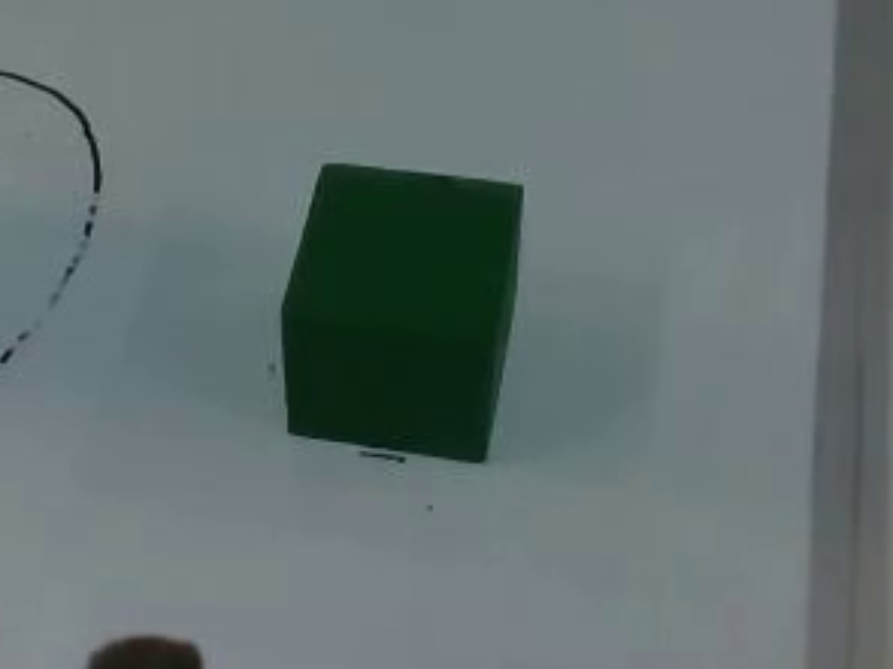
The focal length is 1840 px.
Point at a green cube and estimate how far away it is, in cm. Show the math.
Position in the image: (398, 304)
Edge pixels: (380, 445), (416, 175)
Apparent size = √((416 − 380)² + (445 − 175)²) = 272 px
Physical size ≈ 6.5 cm
Depth = focal length × physical size / apparent size = 1840 × 6.5 / 272 = 44.0 cm
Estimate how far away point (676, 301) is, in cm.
47.1
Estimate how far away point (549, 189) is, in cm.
50.0
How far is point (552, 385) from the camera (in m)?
0.46
